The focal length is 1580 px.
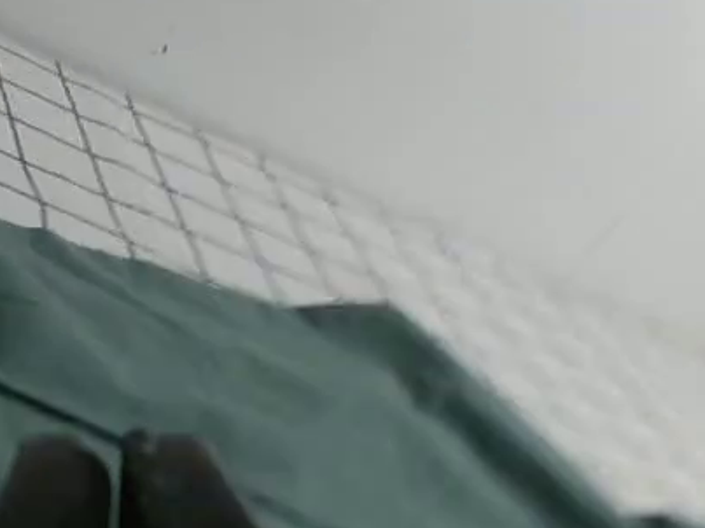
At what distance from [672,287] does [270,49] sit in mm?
354

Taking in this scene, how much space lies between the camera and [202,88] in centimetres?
90.9

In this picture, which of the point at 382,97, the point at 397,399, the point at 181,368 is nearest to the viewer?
the point at 181,368

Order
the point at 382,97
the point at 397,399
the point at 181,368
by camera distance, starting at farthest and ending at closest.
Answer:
the point at 382,97 > the point at 397,399 > the point at 181,368

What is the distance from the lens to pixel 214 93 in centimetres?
91.4

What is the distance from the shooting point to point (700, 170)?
3.464 feet

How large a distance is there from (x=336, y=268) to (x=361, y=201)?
0.389 ft

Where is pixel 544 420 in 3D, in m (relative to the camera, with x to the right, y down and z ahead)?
(0.101, 0.083, 0.890)

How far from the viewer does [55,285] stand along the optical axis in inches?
24.74

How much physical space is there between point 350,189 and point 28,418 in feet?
1.48

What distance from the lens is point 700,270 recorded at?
1109 millimetres

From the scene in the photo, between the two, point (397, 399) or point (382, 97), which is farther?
point (382, 97)

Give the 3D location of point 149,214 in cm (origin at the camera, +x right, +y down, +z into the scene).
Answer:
(-9.8, -2.4, 77.1)

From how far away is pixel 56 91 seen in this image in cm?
82.1

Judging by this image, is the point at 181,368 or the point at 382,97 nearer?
the point at 181,368

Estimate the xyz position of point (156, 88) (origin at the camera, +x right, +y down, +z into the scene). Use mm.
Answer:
(-111, -101, 900)

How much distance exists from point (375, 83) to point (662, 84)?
18.4 cm

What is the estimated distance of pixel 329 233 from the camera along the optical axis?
3.001ft

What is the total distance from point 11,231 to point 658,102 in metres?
0.49

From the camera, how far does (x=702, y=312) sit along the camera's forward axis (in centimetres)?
113.1

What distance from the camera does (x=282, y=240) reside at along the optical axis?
0.86 meters

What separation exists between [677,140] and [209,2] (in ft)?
1.08
